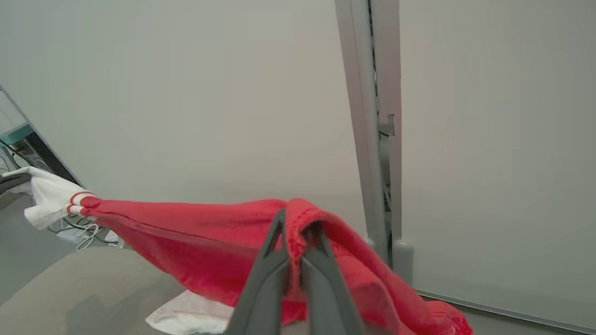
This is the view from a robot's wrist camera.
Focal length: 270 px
From this vantage point, how far off is point x=553, y=152?
(A) 12.4 inches
(B) 1.5 inches
(C) 6.1 inches
(D) 3.0 inches
A

Give the depth of point x=217, y=14 relative to the camera.
(A) 24.9 inches
(B) 14.9 inches
(C) 69.9 inches
(D) 41.8 inches
B

Depth reading at point x=546, y=51?
(A) 19.0 inches
(B) 10.6 inches
(C) 5.9 inches
B

Is the distance from the camera to point x=99, y=155 smaller than the distance from the camera to point x=329, y=201?
(A) No
(B) Yes
A

Please report the distance between the lens and point x=477, y=180.
(A) 9.5 inches
(B) 14.6 inches
B

How long would a straight line from point x=186, y=75 to point x=99, y=155 be?
(A) 16.2 inches
(B) 9.2 inches
(C) 5.2 inches
A

camera to point x=186, y=75 distance pls
(A) 74.9 inches
(B) 8.7 inches
(C) 36.5 inches
(D) 17.8 inches
D

Q: distance between point x=546, y=51 and point x=329, y=201?
(A) 29.0 inches
(B) 13.5 inches
(C) 62.6 inches
B

